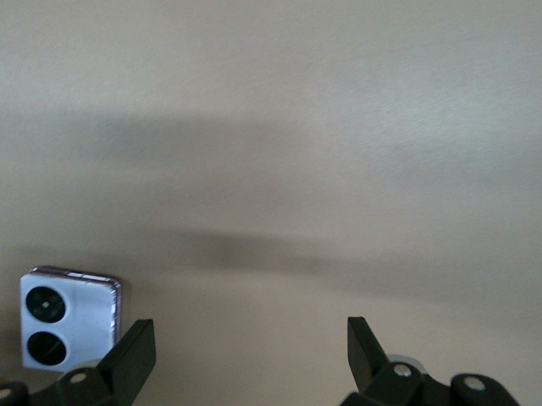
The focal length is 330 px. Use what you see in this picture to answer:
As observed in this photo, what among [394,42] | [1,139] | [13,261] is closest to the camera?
[394,42]

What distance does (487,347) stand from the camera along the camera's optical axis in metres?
0.267

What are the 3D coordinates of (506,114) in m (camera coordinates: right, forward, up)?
(0.164, 0.227, 0.063)

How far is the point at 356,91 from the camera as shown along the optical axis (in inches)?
8.95

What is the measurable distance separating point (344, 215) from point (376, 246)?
3.6 cm

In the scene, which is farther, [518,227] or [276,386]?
[276,386]

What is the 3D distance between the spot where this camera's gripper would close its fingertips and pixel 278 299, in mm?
102

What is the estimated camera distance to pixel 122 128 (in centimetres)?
23.8

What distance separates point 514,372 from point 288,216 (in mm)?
232

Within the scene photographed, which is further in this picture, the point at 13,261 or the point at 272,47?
the point at 13,261

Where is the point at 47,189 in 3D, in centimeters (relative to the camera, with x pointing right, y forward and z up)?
(-17.3, 25.0, 1.1)

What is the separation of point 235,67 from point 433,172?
160mm

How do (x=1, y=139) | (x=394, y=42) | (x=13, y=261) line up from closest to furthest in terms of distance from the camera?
(x=394, y=42) → (x=1, y=139) → (x=13, y=261)

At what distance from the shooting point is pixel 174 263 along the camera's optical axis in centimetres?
25.9

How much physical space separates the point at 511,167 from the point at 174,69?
0.252m

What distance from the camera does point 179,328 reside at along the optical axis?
0.272 metres

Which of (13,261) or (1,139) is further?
(13,261)

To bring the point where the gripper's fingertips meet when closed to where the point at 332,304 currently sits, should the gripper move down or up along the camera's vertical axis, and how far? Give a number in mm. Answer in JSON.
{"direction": "down", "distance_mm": 21}

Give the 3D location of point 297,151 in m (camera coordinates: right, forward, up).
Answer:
(0.018, 0.238, 0.038)

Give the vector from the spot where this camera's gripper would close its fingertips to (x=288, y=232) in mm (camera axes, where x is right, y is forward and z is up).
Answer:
(23, 87, 38)

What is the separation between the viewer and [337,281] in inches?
10.17

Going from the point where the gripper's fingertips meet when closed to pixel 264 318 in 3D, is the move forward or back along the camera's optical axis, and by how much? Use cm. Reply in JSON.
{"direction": "forward", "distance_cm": 10.4}

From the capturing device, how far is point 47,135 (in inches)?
9.49

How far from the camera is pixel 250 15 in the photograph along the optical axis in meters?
0.219

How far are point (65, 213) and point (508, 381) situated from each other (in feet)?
1.269

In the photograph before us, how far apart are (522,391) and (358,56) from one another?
304 mm

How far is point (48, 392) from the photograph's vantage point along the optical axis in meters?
0.102
